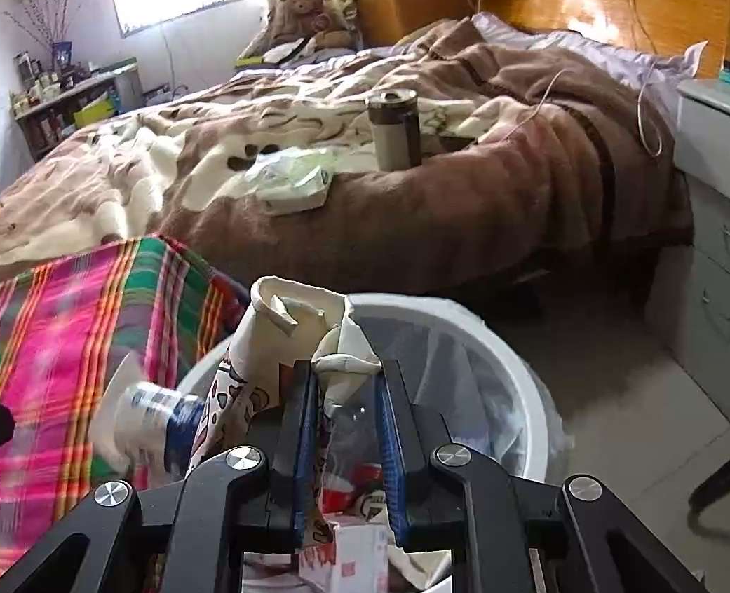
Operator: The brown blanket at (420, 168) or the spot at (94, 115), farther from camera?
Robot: the spot at (94, 115)
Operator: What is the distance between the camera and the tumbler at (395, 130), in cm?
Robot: roughly 62.8 centimetres
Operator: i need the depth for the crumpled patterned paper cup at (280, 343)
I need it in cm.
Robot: roughly 11.6 centimetres
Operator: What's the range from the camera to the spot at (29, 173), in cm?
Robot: roughly 98.4 centimetres
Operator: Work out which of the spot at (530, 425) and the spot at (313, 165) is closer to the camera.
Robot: the spot at (530, 425)
